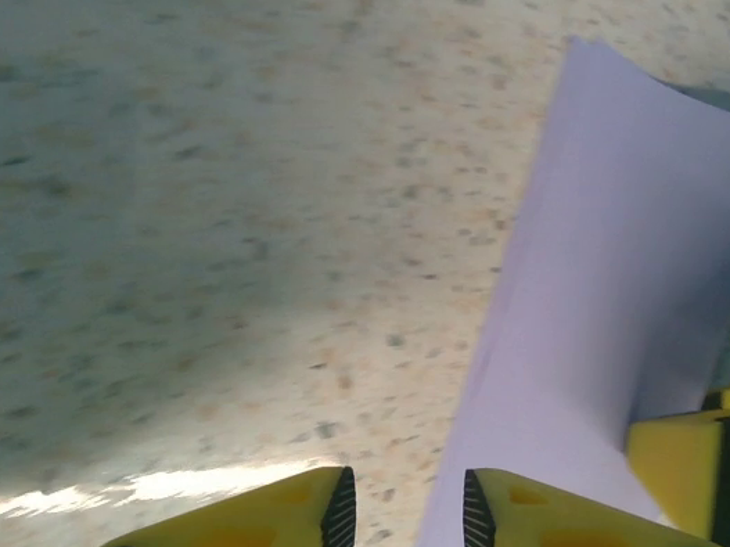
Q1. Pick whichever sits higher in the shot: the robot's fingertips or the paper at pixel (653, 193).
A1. The paper at pixel (653, 193) is higher in the shot.

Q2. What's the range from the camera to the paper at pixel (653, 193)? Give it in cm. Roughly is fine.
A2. It's 17 centimeters away.

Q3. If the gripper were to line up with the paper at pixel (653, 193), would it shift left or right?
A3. Right, that's it.

